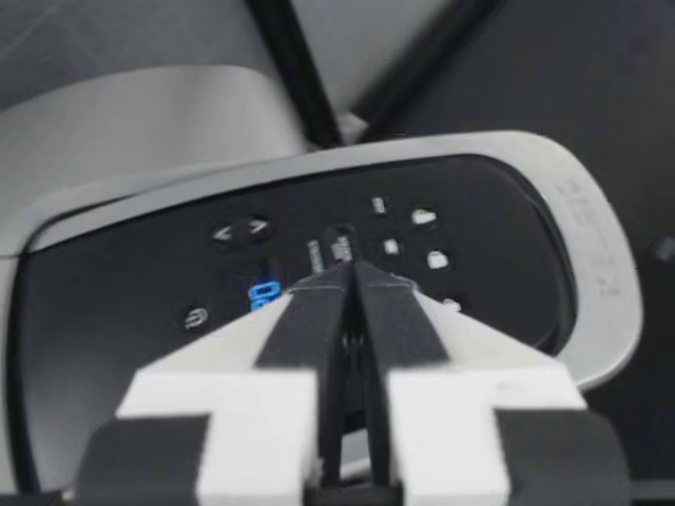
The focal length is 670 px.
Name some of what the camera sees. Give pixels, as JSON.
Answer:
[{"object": "blue-lit display", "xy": [265, 294]}]

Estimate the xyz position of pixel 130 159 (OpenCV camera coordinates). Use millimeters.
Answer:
(-85, -33, 252)

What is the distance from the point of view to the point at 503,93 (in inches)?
22.35

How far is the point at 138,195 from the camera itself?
23.7 cm

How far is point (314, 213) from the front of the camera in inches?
8.80

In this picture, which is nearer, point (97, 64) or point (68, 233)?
point (68, 233)

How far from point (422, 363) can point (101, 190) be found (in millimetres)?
202

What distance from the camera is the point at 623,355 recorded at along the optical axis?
0.685ft

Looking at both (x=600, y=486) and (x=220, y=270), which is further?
(x=220, y=270)

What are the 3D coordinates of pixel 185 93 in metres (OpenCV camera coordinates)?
(-0.069, -0.062, 0.269)

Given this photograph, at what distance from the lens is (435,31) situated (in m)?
0.591

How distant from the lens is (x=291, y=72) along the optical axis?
0.452m

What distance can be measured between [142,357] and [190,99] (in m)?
0.110

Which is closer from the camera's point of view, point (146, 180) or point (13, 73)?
point (146, 180)

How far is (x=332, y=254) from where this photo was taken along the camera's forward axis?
21.7 cm

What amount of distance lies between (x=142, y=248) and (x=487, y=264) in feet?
0.374

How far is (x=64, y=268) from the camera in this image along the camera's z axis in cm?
22.7

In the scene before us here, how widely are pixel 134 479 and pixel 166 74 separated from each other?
244 mm
